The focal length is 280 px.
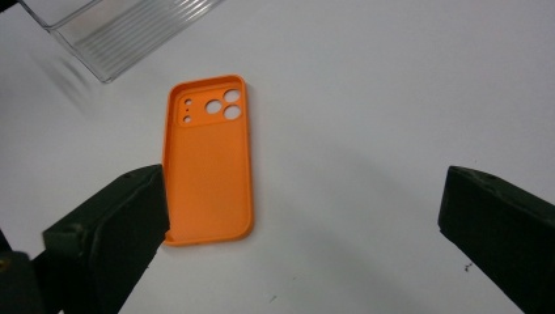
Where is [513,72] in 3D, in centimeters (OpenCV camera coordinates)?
(21.0, -7.5, 25.0)

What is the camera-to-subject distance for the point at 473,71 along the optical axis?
0.840ft

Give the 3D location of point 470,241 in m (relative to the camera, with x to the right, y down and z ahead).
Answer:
(0.054, 0.023, 0.078)

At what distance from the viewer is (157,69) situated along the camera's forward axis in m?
0.307

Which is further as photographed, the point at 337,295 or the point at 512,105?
the point at 512,105

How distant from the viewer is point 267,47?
302mm

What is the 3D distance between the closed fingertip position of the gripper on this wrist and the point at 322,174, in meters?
0.121

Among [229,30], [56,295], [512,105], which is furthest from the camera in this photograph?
[229,30]

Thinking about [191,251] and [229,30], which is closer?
[191,251]

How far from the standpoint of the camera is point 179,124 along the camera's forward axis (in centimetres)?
26.8

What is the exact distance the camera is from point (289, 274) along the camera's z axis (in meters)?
0.200

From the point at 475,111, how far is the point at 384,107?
0.074m

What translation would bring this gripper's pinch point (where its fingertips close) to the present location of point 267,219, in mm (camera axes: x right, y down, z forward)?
(-16, 40, 107)

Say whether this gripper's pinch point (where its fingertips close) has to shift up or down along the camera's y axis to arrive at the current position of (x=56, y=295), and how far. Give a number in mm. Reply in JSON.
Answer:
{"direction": "down", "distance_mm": 19}

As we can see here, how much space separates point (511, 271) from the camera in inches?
2.64

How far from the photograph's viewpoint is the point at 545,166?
210 mm

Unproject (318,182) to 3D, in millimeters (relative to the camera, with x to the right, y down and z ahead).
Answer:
(34, 20, 228)

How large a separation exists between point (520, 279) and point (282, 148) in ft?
0.627

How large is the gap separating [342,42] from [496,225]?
0.261 m

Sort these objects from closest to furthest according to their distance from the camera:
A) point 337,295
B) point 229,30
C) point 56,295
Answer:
point 56,295 < point 337,295 < point 229,30

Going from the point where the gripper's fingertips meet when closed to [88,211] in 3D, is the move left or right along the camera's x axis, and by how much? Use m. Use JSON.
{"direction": "left", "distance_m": 0.051}

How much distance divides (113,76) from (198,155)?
15.1 centimetres

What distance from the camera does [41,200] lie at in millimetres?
251

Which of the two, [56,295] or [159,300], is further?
[159,300]

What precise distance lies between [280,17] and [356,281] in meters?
0.280

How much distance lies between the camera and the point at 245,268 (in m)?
0.205
